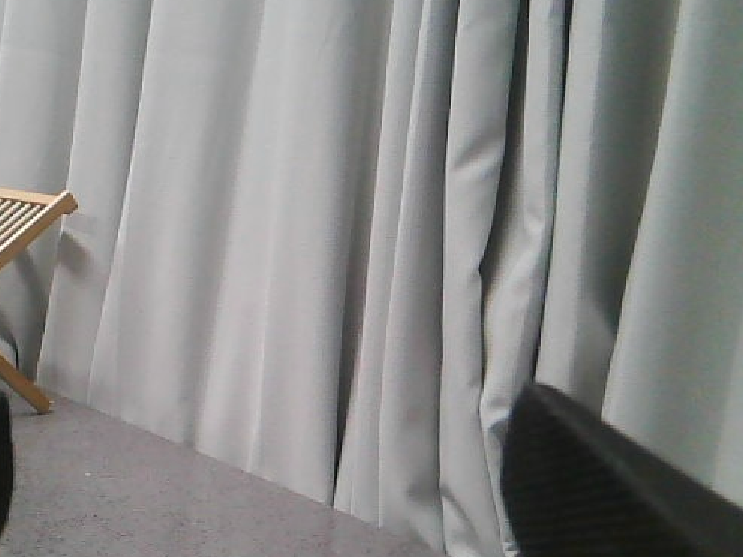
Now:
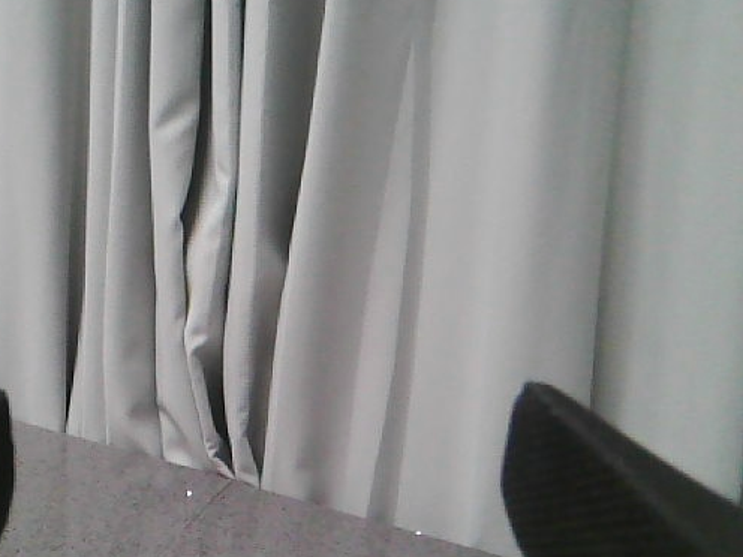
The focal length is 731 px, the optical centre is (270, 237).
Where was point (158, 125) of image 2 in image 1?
[456, 165]
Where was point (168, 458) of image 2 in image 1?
[453, 554]
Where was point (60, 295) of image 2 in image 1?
[333, 353]
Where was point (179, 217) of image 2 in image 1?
[477, 269]
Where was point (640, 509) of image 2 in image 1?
on the gripper
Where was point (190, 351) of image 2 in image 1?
[488, 426]
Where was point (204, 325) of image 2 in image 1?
[505, 397]
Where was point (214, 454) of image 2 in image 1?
out of view
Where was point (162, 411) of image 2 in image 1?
[446, 496]
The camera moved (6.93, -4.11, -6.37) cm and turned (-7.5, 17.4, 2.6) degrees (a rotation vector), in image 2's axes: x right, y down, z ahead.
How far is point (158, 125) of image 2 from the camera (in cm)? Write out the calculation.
In image 1: (456, 165)
Lens distortion: small
Without the rotation = (456, 165) rotated by (7.5, -17.4, -2.6) degrees = (226, 66)
Disparity in x = 226 - 158 = 68 px
Pixels from centre = 226 - 270 = -44 px
Depth = (focal length × move right - pixels from centre × move ahead) / disparity = (731 × 6.93 - (-44) × (-6.37)) / 68 = (5065.83 - 280.28) / 68 = 4785.55 / 68 = 70.4 cm
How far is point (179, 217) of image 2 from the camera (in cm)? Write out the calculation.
In image 1: (477, 269)
Lens distortion: small
Without the rotation = (477, 269) rotated by (7.5, -17.4, -2.6) degrees = (249, 169)
Disparity in x = 249 - 179 = 70 px
Pixels from centre = 249 - 270 = -21 px
Depth = (focal length × move right - pixels from centre × move ahead) / disparity = (731 × 6.93 - (-21) × (-6.37)) / 70 = (5065.83 - 133.77) / 70 = 4932.06 / 70 = 70.5 cm
